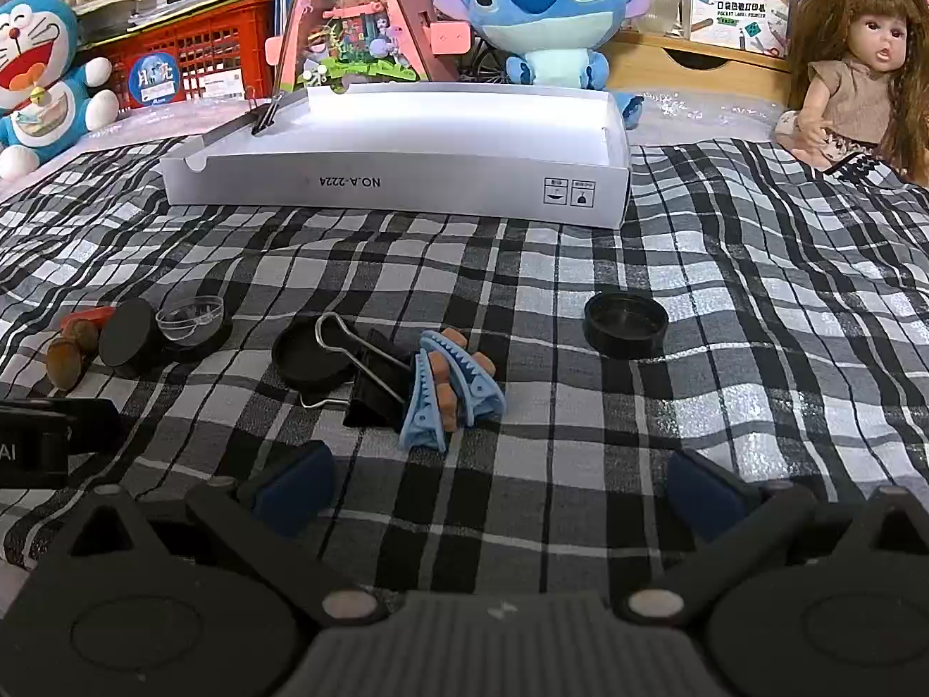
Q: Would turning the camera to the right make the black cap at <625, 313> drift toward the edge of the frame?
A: No
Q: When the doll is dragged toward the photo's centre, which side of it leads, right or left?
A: Left
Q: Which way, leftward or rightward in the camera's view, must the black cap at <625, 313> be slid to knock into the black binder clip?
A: Leftward
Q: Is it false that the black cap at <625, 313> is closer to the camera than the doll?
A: No
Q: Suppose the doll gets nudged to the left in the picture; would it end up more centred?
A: Yes
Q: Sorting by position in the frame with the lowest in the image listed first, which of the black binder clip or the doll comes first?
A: The black binder clip
